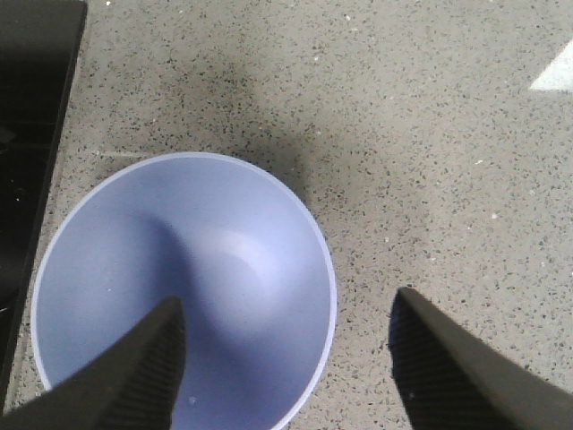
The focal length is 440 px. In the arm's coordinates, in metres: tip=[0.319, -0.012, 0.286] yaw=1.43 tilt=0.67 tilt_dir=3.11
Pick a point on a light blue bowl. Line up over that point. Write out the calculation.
Light blue bowl: pixel (200, 227)
Where the gripper would land: (310, 334)
Error right in the image ≈ -0.069 m
Error up in the image ≈ 0.069 m
Image right, in the arm's axes = (cos(yaw), sin(yaw)) = (cos(1.43), sin(1.43)) = (0.140, 0.990)
Image up, in the arm's axes = (-sin(yaw), cos(yaw)) = (-0.990, 0.140)
Move = error right * image right + error up * image up = -0.069 * (0.140, 0.990) + 0.069 * (-0.990, 0.140) = (-0.078, -0.059) m
Target = tip + move = (0.319, -0.012) + (-0.078, -0.059) = (0.241, -0.071) m
Length of the move = sqrt((-0.078)^2 + (-0.059)^2) = 0.098 m
Already lined up (within 0.02 m)? 0.098 >= 0.02, so no
